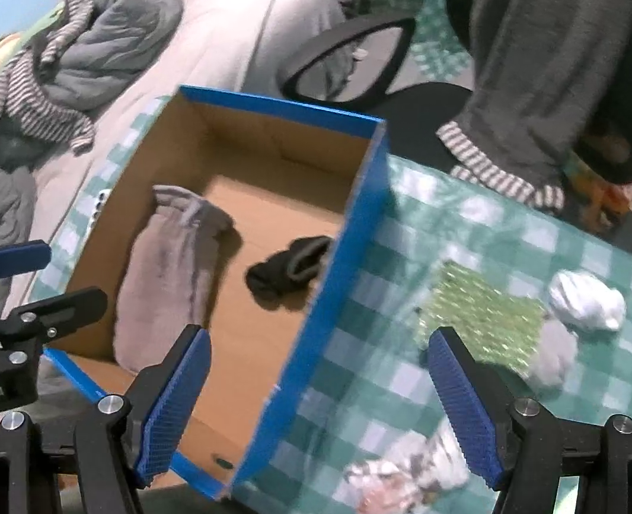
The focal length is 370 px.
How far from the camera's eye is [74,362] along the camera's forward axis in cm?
29.1

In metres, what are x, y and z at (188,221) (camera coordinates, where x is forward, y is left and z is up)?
(0.325, 0.119, 0.032)

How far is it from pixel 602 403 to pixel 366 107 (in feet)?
2.078

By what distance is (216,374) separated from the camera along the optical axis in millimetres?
348

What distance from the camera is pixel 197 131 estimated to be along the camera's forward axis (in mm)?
389

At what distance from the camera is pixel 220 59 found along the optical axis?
34.18 inches

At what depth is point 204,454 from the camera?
0.267 metres

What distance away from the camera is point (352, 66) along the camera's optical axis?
4.288 feet

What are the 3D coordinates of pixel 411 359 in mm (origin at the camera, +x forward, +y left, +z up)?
(314, -85, -93)

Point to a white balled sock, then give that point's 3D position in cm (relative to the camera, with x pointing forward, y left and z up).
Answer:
[589, 300], at (24.1, -22.7, -3.9)

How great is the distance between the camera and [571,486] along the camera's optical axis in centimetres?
23.4

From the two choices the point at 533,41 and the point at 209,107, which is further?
the point at 533,41

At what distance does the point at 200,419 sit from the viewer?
1.105 ft

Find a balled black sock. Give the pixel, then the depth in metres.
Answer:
(287, 267), 0.322 metres

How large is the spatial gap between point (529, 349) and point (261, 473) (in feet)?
0.875

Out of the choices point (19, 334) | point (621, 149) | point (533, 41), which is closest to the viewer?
point (19, 334)

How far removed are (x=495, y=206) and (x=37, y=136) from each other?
1200 mm

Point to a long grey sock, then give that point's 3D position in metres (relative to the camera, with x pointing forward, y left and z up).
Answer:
[168,282], at (0.348, 0.148, -0.027)

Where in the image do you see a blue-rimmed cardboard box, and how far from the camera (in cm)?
[334, 265], 25.4 cm

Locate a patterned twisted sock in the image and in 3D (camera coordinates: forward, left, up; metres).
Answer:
[411, 472], at (0.253, -0.077, -0.176)

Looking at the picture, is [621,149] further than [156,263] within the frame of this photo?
Yes

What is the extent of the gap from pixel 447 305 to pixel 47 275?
0.528 metres

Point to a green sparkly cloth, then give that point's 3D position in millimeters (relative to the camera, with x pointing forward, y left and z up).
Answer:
(482, 318), at (279, -138, -52)
